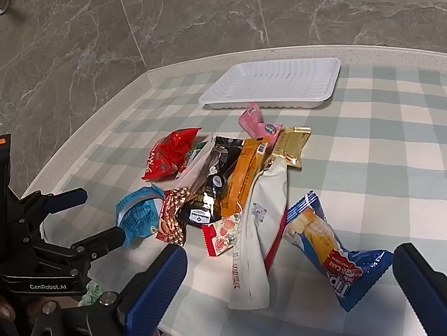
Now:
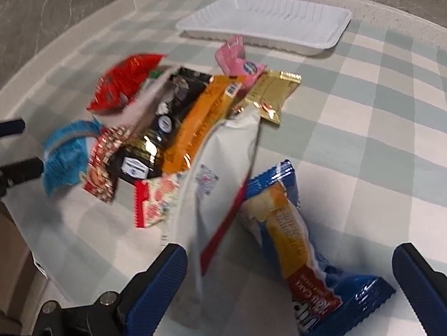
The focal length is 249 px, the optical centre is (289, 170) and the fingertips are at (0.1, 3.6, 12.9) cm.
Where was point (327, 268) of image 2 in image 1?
[349, 251]
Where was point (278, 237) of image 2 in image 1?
[313, 239]
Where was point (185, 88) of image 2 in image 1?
[225, 153]
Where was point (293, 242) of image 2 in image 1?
[323, 238]
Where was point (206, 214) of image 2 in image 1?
[263, 237]
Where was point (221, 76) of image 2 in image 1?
[249, 140]
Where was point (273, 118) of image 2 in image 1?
[295, 164]
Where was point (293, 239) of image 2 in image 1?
[323, 236]
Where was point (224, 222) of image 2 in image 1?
[275, 240]
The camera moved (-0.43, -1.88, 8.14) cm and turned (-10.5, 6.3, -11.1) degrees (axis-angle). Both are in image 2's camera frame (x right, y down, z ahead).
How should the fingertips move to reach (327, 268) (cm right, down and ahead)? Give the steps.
In image 1: (349, 251)
Lens distortion: small
Corrected for the turn = (349, 251) rotated by (10.5, -6.3, 11.1) degrees = (307, 209)
Shift in y = 209 - 268 = -59 px
Pixels from centre = 209 - 170 = 39 px
Depth = (focal length · move down - pixels from centre · move ahead) / shift = (249 · (-1.88) - 39 · 8.14) / (-59) = (-468.12 - 317.46) / (-59) = -785.58 / (-59) = 13.3 cm
Right of the camera ≈ 2.2 cm
Down from the camera ≈ 5.5 cm
From the fingertips = (right, down, depth) - fingertips = (2.2, 5.5, 13.3) - (0.1, 3.6, 12.9) = (2.1, 1.9, 0.4) cm
Would closing now pinch that exact spot? no
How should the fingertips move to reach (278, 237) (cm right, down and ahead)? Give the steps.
In image 1: (313, 239)
Lens distortion: small
Corrected for the turn = (313, 239) rotated by (10.5, -6.3, 11.1) degrees = (276, 192)
Shift in y = 192 - 237 = -45 px
Pixels from centre = 192 - 170 = 22 px
Depth = (focal length · move down - pixels from centre · move ahead) / shift = (249 · (-1.88) - 22 · 8.14) / (-45) = (-468.12 - 179.08) / (-45) = -647.2 / (-45) = 14.4 cm
Right of the camera = (x - centre x) · depth / focal length = (278 - 289) · 14.4 / 249 = -0.6 cm
Down from the camera = (y - centre y) · depth / focal length = (237 - 170) · 14.4 / 249 = 3.9 cm
From the fingertips = (right, down, depth) - fingertips = (-0.6, 3.9, 14.4) - (0.1, 3.6, 12.9) = (-0.7, 0.3, 1.5) cm
Would closing now pinch that exact spot? maybe
